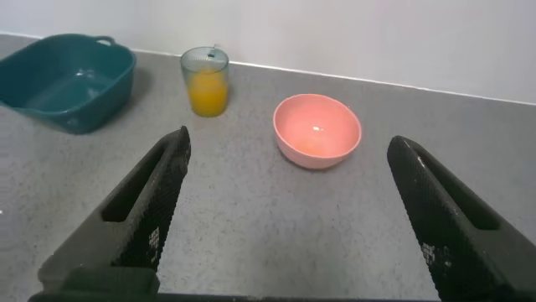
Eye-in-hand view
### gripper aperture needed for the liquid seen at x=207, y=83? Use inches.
2.8 in

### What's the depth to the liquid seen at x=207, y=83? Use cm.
47.6 cm

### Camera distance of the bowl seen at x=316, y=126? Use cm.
51.3 cm

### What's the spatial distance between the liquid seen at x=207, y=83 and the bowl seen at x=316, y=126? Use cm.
21.4 cm

